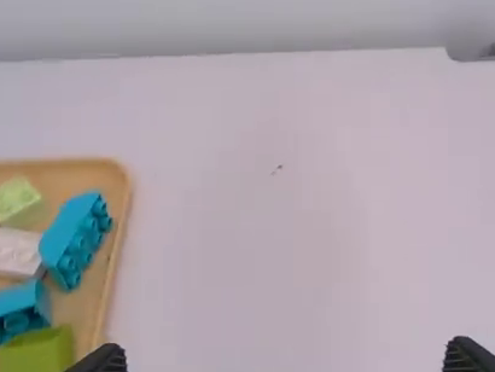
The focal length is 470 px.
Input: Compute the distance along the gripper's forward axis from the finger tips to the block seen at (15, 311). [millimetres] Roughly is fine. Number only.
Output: 141
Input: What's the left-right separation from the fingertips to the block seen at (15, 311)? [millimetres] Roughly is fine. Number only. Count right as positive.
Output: -154
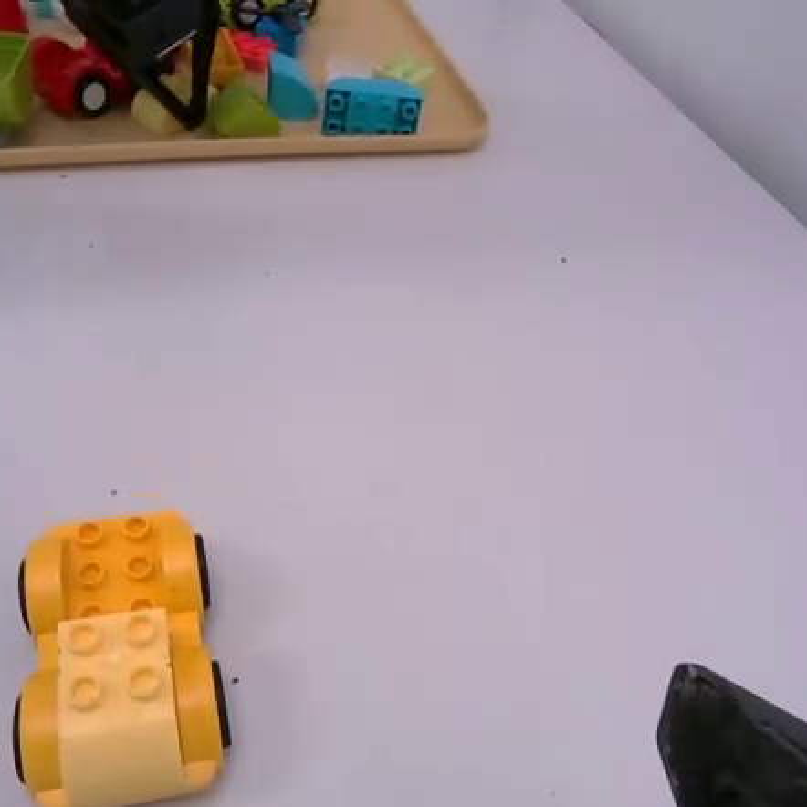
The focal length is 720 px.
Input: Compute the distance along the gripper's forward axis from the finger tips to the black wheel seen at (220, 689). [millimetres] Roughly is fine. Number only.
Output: 92
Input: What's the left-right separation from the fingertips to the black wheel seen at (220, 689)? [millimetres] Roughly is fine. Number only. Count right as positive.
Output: -28
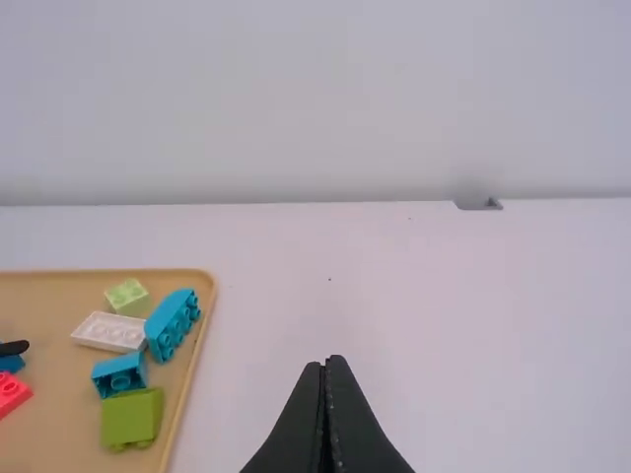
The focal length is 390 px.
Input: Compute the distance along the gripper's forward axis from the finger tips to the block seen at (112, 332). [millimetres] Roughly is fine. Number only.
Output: 192
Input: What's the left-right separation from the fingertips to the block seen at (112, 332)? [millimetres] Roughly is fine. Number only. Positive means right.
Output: -183
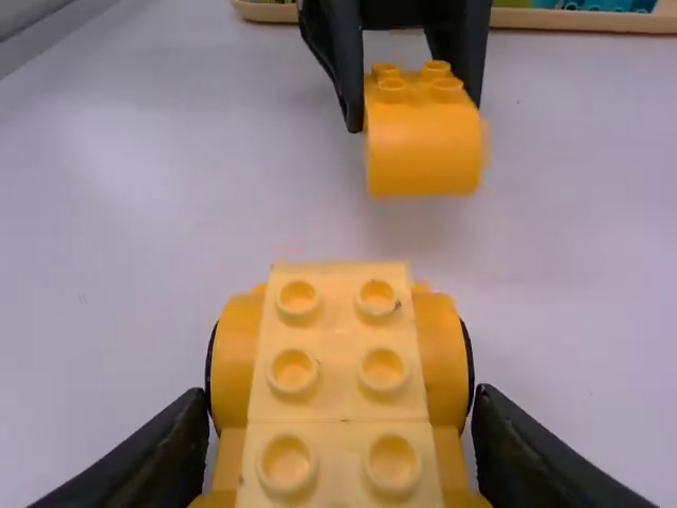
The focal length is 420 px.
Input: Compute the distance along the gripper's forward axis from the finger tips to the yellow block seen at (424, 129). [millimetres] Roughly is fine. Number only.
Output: 47
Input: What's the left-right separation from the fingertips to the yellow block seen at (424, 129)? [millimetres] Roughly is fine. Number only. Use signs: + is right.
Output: 22
